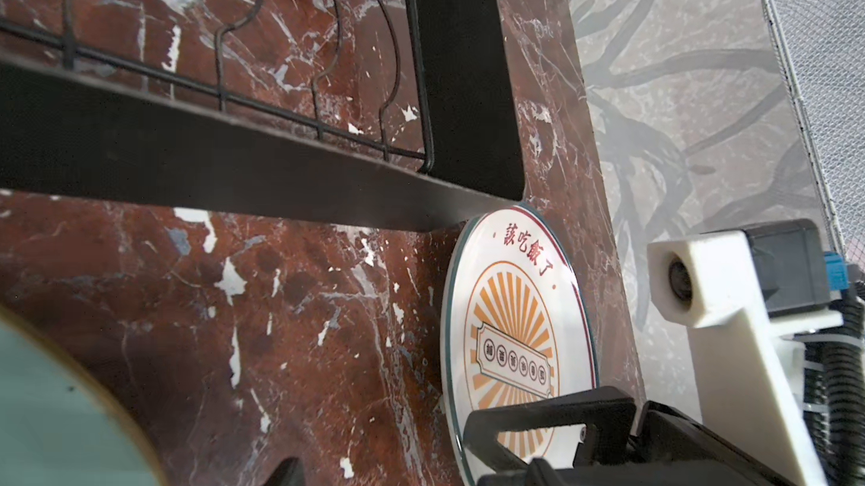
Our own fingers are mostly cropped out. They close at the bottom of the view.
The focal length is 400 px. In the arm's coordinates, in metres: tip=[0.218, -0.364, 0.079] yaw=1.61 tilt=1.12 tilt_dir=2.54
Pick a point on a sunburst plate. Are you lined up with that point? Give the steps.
Sunburst plate: pixel (519, 333)
Spot straight below the gripper: (267, 459)
Error right in the image ~ 0.175 m
Error up in the image ~ 0.059 m
Image right, in the arm's axes = (cos(yaw), sin(yaw)) = (cos(1.61), sin(1.61)) = (-0.039, 0.999)
Image up, in the arm's axes = (-sin(yaw), cos(yaw)) = (-0.999, -0.039)
Move = error right * image right + error up * image up = 0.175 * (-0.039, 0.999) + 0.059 * (-0.999, -0.039) = (-0.066, 0.173) m
Target = tip + move = (0.218, -0.364) + (-0.066, 0.173) = (0.152, -0.191) m
Length of the move = sqrt((-0.066)**2 + 0.173**2) = 0.185 m
Lined up (within 0.02 m)? 0.185 >= 0.02, so no
